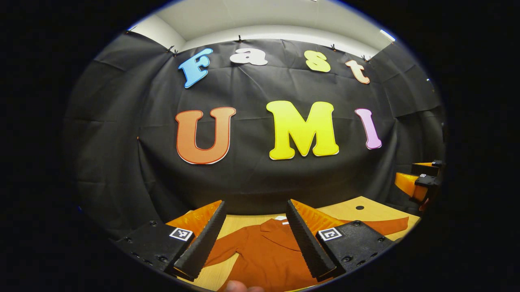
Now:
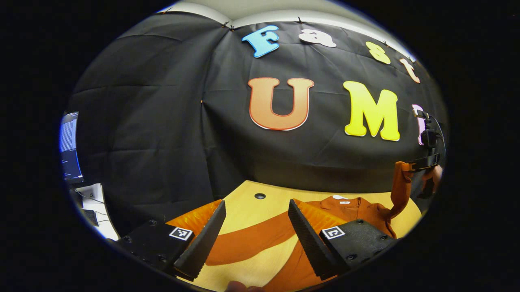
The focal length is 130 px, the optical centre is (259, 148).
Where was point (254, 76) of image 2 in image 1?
[181, 109]
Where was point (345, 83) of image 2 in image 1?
[268, 105]
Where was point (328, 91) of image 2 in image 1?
[250, 117]
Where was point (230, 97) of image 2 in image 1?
[161, 132]
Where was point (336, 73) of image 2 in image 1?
[260, 95]
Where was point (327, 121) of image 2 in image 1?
[251, 148]
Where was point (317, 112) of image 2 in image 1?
[239, 140]
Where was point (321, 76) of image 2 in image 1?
[245, 101]
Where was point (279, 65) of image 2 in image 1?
[205, 94]
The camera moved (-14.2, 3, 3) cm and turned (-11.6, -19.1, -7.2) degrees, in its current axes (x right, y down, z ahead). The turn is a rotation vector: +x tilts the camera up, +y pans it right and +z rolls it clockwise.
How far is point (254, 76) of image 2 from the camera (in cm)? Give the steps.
Match in image 1: (181, 109)
Lens distortion: too large to triangulate
Depth ≈ 56.0 cm
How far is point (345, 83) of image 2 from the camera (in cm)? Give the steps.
Match in image 1: (268, 105)
Lens distortion: too large to triangulate
Depth ≈ 41.6 cm
